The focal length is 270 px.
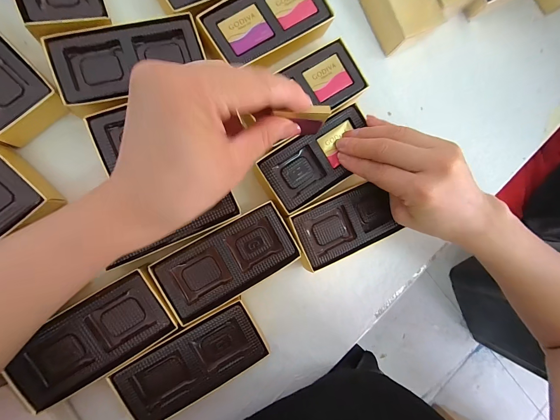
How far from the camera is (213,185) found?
14.7 cm

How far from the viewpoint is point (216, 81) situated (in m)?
0.125

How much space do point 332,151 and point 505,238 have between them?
163mm

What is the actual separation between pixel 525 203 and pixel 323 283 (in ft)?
1.822

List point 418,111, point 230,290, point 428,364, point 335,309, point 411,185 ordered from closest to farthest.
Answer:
point 411,185
point 230,290
point 335,309
point 418,111
point 428,364

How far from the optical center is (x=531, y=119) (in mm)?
339

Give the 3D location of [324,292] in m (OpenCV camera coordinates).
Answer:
(0.046, 0.084, 0.280)

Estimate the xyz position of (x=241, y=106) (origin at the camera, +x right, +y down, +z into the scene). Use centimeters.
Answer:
(-1.9, -5.0, 13.3)

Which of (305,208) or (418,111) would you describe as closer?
(305,208)

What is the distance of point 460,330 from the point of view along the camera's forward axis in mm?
1156

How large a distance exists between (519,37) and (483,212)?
0.282 m

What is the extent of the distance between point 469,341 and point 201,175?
1441 millimetres

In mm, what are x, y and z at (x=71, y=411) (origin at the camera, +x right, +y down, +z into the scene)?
(-167, 161, 219)

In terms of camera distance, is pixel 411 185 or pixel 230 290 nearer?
pixel 411 185

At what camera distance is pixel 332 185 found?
0.256 metres

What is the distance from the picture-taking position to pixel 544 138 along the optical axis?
1.132 feet

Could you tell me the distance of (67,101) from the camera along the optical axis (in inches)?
8.22

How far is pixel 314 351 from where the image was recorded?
27.7 cm

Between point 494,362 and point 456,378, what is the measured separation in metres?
0.185

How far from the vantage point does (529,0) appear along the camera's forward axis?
0.340m

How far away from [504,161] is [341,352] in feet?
0.982

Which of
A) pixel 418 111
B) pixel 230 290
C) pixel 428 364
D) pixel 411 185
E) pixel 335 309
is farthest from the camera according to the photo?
pixel 428 364

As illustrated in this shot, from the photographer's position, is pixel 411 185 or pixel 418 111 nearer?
pixel 411 185
